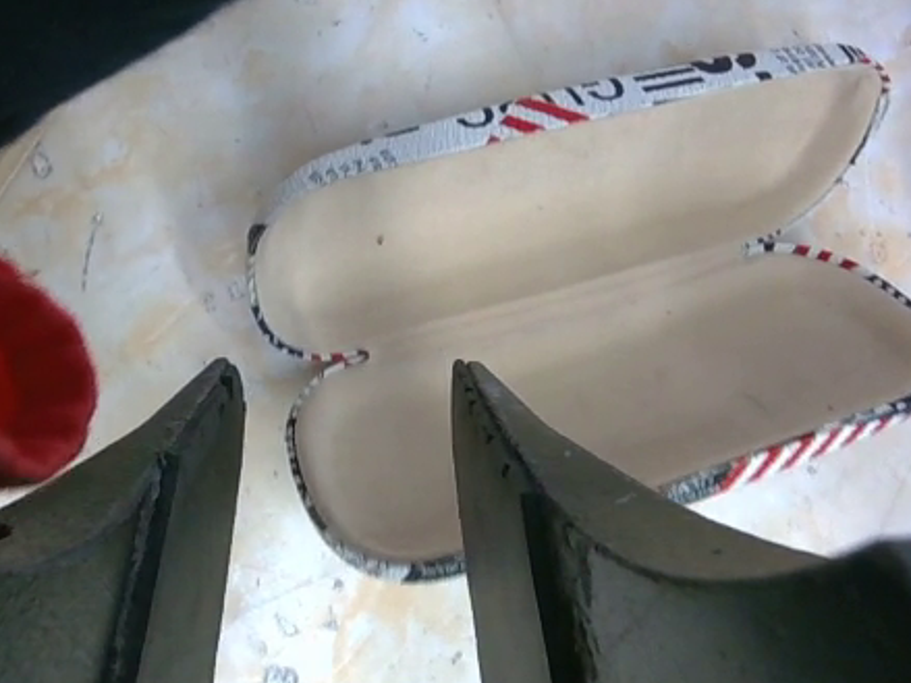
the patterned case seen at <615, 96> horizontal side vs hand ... right
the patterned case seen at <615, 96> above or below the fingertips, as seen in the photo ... above
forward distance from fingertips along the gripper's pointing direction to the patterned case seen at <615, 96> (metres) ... 0.06
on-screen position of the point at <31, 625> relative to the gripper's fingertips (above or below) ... below
